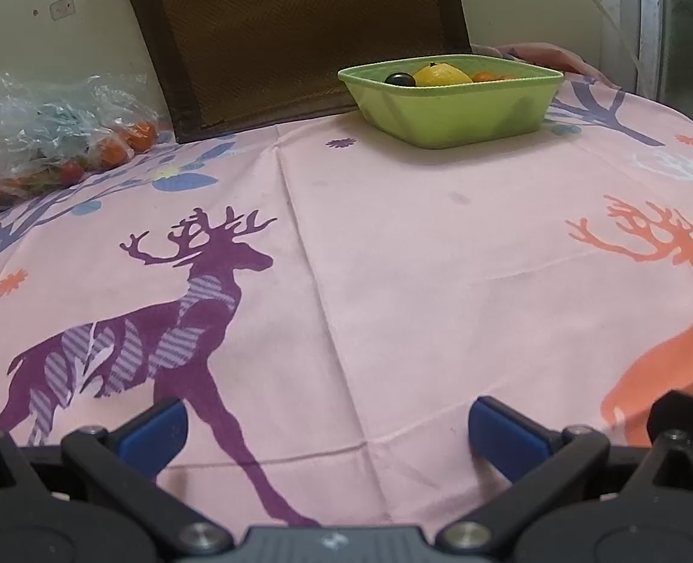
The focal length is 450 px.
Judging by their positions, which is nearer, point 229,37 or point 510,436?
point 510,436

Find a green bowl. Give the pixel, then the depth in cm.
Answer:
[450,109], 31.5 cm

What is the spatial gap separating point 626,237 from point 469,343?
0.130 metres

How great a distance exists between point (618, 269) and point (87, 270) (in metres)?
0.319

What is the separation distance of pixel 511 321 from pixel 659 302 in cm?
8.3

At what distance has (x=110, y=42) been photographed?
1.454ft

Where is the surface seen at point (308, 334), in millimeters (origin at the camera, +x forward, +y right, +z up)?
(192, -16, -23)

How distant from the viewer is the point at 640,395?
14.8 cm

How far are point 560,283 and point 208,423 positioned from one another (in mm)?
171

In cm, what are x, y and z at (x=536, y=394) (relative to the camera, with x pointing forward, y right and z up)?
(15.7, 7.3, -4.3)

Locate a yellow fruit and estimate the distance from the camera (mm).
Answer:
(441, 74), 329 mm

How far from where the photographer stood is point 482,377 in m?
0.166

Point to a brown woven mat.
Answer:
(287,3)

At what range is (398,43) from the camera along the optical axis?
50.1 cm

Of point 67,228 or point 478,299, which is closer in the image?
point 478,299

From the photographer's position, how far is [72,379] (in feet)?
0.608

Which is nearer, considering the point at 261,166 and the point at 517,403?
the point at 517,403

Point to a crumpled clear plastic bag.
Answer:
(46, 136)

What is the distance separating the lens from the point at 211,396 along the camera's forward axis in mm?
172

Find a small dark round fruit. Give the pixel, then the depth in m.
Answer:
[399, 79], 0.332 m

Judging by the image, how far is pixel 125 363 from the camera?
18.8cm

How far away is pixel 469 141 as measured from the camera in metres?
0.345

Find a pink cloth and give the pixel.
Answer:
(384, 269)
